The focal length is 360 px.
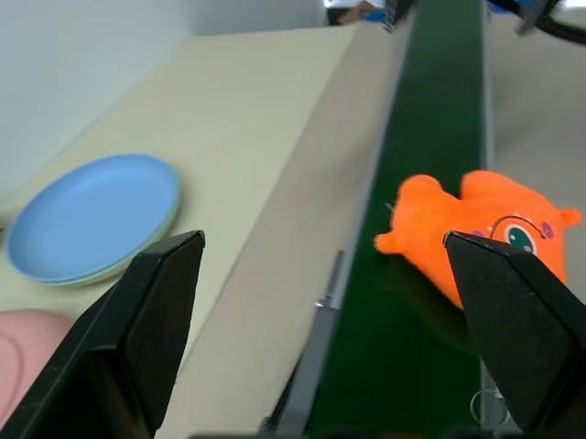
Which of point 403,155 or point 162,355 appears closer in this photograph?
point 162,355

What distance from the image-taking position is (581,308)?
6.3cm

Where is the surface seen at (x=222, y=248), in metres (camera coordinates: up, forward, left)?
(-0.027, 0.360, 0.070)

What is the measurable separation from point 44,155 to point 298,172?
0.393m

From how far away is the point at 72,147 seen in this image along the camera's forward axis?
1.843 feet

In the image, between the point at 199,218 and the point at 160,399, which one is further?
the point at 199,218

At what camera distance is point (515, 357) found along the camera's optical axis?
7.3 centimetres

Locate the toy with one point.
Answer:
(485,230)

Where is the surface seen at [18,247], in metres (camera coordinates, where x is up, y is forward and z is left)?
(-0.027, 0.379, 0.290)

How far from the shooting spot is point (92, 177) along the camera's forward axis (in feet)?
1.468

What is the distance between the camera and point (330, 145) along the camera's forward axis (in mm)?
438

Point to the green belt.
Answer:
(430, 110)

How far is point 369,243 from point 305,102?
0.325 m

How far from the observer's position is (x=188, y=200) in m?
0.421

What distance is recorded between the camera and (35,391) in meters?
0.053

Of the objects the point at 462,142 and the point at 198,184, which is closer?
the point at 462,142

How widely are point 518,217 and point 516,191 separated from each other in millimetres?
25

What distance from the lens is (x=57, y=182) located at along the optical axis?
1.441ft

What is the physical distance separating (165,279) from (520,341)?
73 millimetres
